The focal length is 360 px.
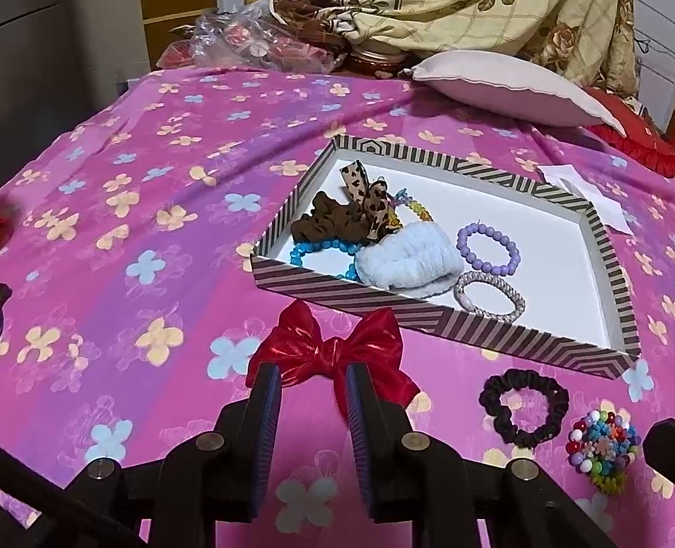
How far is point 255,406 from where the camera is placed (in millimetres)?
92

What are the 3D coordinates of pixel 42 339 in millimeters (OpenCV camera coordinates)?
(-256, 56, 233)

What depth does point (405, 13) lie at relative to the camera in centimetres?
79.2

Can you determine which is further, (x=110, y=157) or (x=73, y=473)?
(x=110, y=157)

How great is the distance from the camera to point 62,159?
455mm

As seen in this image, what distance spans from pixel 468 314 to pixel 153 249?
281mm

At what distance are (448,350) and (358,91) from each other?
0.561 meters

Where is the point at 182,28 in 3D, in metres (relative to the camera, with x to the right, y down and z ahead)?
(-0.439, -0.723, 0.806)

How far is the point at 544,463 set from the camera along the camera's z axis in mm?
194

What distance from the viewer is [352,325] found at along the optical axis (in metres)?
0.271

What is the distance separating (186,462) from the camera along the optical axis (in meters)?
0.066

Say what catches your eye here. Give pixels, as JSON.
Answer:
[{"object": "whole beaded bracelet", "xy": [601, 448]}]

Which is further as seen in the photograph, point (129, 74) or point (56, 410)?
point (129, 74)

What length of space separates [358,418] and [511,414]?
17.3cm

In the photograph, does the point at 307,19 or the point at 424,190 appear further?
the point at 307,19

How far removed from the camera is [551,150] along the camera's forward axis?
19.71 inches

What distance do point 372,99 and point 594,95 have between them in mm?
657

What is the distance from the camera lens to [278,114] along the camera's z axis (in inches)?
21.43
